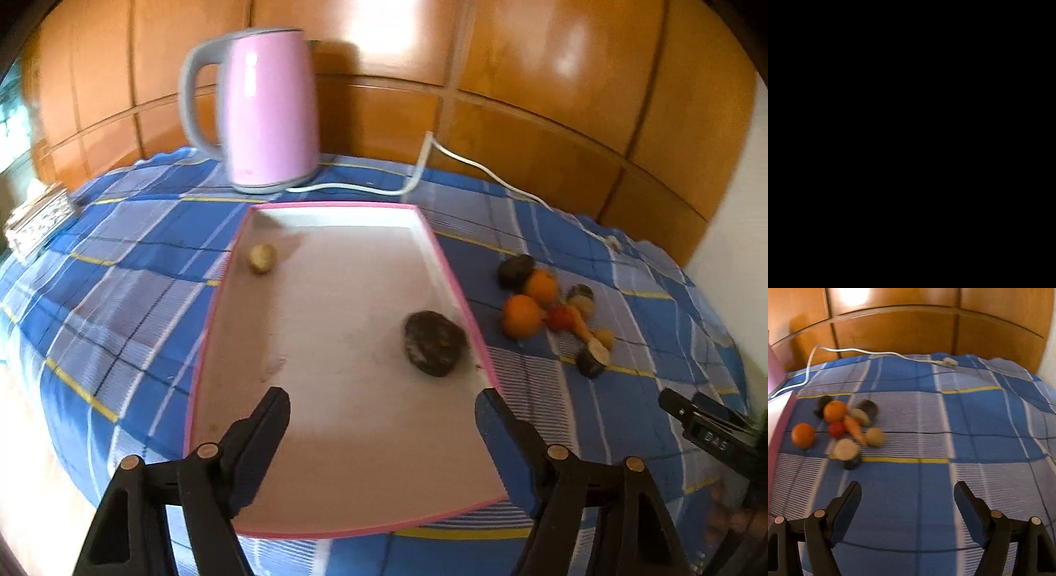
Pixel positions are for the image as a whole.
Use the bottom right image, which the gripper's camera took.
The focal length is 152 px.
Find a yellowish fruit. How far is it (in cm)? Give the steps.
Pixel: (875, 437)
Opposite edges: (874, 427), (874, 447)
Apparent size = 447 − 427 = 20 px
Real size ≈ 2.6 cm
Distance from the camera = focal length × real size / apparent size = 152 × 2.6 / 20 = 19.8 cm
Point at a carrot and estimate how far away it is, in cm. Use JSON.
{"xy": [856, 430], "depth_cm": 20.6}
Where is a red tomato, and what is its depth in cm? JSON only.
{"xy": [837, 429], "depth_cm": 20.4}
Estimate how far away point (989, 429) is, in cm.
21.9
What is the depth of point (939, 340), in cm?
38.9
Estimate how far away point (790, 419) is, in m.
0.247
